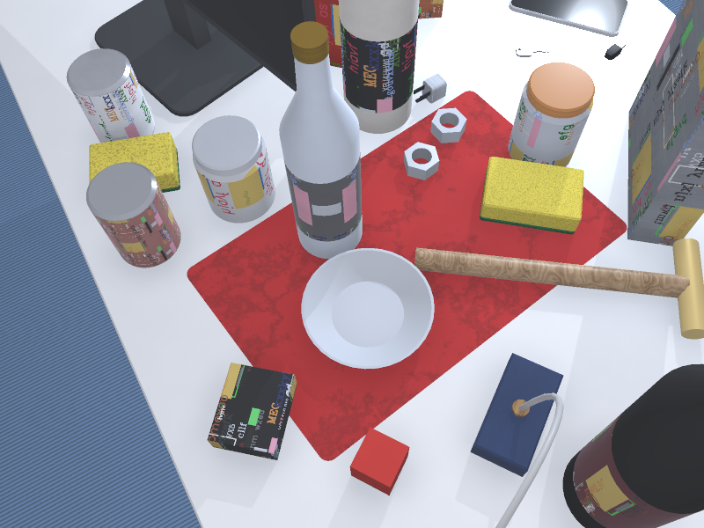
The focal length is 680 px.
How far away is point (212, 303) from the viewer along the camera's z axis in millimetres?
768

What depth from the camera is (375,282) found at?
77.1 centimetres

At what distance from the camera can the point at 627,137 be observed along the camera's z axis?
86.3 cm

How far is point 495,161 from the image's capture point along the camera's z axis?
0.810 meters

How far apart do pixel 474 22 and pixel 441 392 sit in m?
0.545

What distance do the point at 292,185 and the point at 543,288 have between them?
0.304 metres

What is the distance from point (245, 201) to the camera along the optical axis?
2.540 feet

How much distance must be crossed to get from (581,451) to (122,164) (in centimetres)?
54.3

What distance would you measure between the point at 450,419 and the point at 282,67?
16.42 inches

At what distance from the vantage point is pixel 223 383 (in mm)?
724

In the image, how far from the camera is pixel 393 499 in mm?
663

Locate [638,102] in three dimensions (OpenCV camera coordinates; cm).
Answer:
(35.2, -19.8, 84.1)

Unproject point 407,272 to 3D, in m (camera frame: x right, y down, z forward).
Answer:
(0.062, 0.009, 0.758)

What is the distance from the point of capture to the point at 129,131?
84.4 cm

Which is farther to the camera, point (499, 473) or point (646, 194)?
point (646, 194)

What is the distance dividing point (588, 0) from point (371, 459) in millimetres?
720

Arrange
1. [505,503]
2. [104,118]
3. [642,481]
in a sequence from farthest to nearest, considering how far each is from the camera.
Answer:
1. [104,118]
2. [505,503]
3. [642,481]

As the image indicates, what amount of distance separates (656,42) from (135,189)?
0.718 meters

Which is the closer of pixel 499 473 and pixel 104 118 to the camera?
pixel 499 473

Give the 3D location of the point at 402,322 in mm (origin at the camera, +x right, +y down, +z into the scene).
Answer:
(55, 64, 747)

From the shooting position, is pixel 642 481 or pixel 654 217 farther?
pixel 654 217

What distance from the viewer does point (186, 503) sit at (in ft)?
4.730

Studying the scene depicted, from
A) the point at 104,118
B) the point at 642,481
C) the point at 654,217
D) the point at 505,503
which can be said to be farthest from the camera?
the point at 104,118
